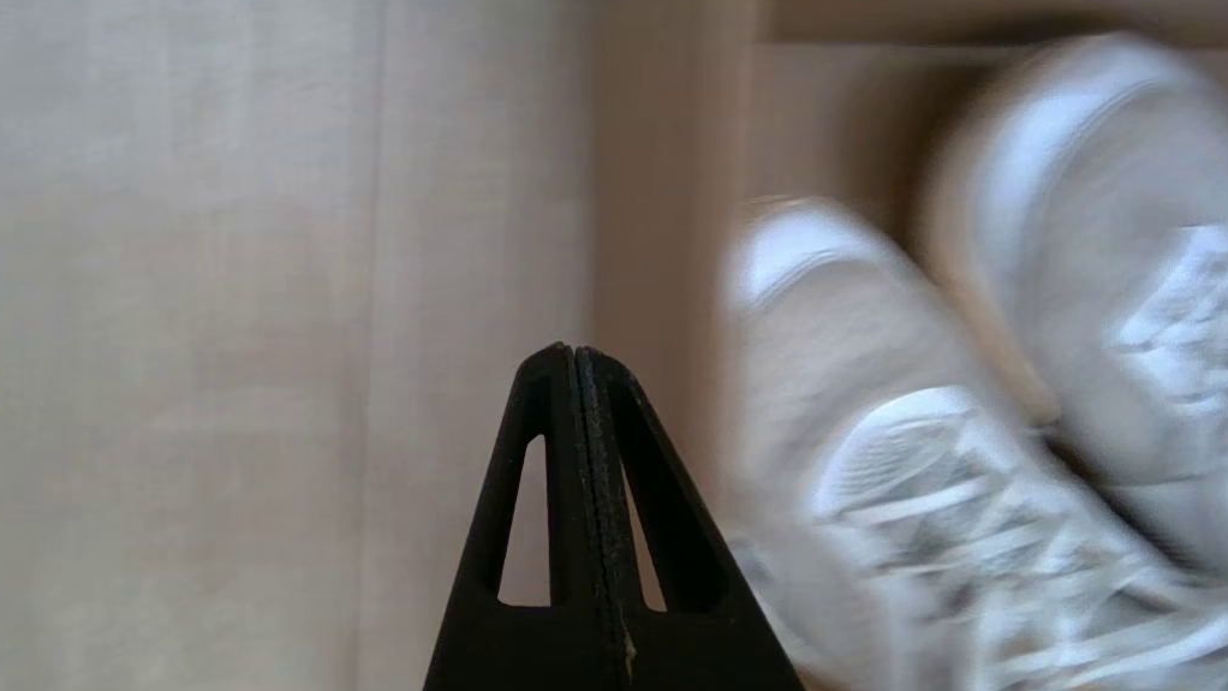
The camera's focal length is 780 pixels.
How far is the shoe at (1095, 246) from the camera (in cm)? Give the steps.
Actual size ≈ 14.1 cm
Edge pixels: (1095, 36), (1095, 483)
Apparent size = 483 - 36 = 447 px
Distance = focal length * actual size / apparent size = 780 * 14.1 / 447 = 24.6 cm
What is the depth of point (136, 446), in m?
0.281
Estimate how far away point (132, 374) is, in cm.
27.6
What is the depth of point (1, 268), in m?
0.266
